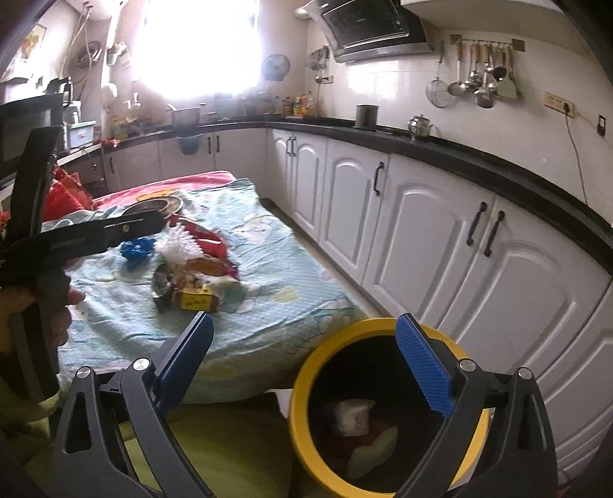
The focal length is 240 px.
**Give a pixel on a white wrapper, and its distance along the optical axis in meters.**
column 353, row 415, 0.30 meters

